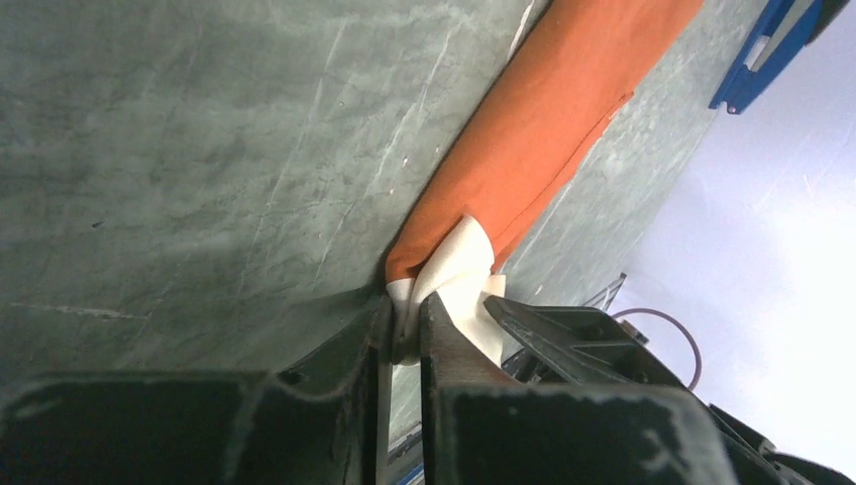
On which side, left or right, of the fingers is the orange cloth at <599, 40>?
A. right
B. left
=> A
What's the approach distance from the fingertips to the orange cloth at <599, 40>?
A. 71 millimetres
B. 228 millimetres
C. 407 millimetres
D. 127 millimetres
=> A
